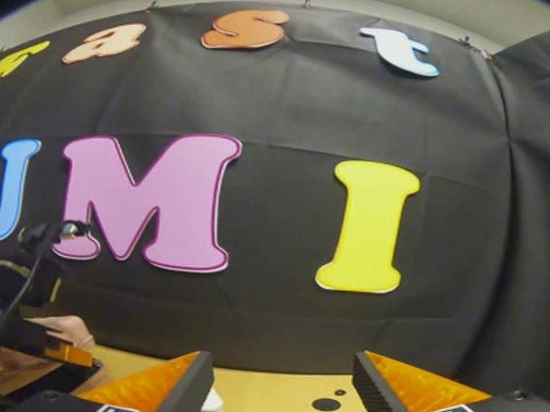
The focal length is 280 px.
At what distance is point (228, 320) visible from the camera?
1.553 ft

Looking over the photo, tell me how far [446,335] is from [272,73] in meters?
0.746

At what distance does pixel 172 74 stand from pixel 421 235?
60.9 cm

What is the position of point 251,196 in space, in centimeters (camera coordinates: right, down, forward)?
(-3.8, -1.9, 46.7)

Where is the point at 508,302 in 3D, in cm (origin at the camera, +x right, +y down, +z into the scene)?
(57.5, 22.1, 45.0)

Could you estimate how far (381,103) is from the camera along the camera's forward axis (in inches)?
19.22

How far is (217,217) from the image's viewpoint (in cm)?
46.4

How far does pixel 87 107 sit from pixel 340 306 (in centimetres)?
71.7

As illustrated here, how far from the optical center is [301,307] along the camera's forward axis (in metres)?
0.476

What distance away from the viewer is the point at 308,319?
478 mm

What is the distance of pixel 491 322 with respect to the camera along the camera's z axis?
47.3 cm

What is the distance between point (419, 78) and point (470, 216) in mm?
375

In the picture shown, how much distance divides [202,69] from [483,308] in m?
0.874

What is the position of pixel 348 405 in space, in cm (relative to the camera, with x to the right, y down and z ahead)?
(14.1, 42.2, 38.6)

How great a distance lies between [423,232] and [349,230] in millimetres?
157

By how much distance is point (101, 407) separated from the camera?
0.053 m

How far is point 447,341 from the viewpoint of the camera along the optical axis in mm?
493

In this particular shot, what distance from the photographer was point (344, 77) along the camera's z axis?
488 millimetres
